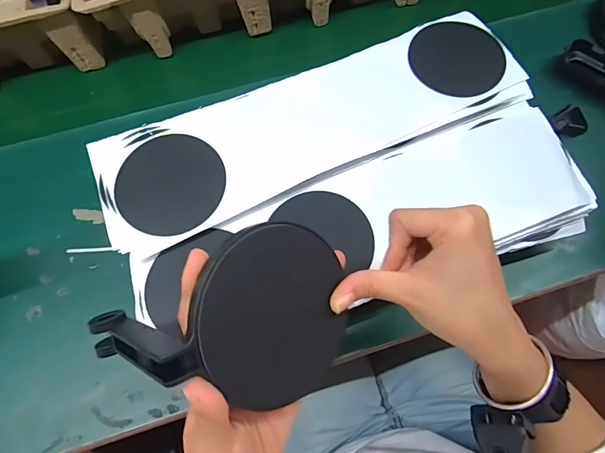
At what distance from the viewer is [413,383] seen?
0.579 m

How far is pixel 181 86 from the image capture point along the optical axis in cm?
59.2

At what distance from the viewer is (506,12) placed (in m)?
0.639

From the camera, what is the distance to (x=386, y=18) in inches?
22.60

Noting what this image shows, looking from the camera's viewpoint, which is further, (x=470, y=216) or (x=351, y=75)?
(x=351, y=75)

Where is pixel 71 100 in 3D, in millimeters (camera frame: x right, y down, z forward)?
(-332, -185, 605)

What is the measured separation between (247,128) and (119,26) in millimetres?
258

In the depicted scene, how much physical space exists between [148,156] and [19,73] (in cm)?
33.8

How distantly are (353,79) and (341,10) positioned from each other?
257mm

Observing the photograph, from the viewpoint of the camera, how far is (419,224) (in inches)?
10.07

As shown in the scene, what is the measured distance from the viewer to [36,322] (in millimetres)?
438

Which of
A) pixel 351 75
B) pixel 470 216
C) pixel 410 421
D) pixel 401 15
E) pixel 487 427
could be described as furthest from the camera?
pixel 401 15

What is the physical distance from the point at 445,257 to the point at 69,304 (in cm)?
38.2

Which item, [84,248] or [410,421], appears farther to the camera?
[410,421]

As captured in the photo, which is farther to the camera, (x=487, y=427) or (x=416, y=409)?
(x=416, y=409)

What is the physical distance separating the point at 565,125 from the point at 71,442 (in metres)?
0.613

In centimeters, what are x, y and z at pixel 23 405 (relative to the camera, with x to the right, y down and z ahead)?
(-25.7, 16.4, 41.5)

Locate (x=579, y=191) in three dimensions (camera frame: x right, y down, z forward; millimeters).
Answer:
(253, -32, 365)

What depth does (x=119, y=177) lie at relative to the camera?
370mm

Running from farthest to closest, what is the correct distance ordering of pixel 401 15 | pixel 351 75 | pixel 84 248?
pixel 401 15
pixel 84 248
pixel 351 75

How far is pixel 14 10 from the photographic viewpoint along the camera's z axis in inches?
17.82

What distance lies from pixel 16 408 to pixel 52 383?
3.4 centimetres

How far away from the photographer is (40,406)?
1.361 ft
